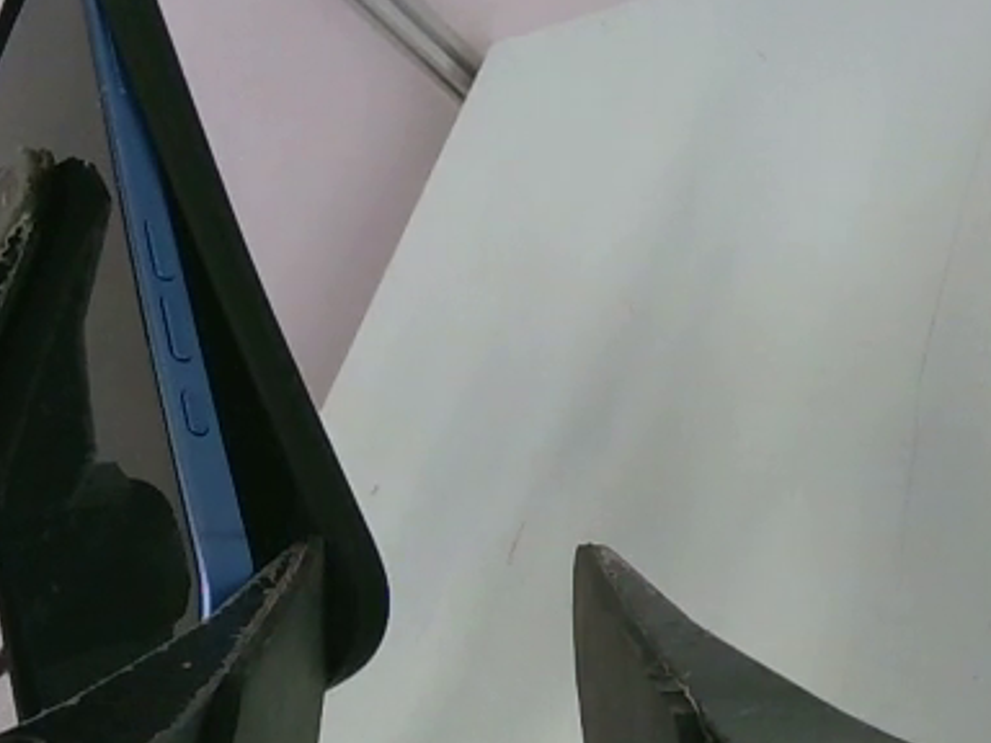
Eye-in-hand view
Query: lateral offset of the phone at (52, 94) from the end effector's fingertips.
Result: Something like 7.2 centimeters left.
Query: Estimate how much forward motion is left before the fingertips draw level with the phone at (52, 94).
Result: That'd be 8.4 centimeters.
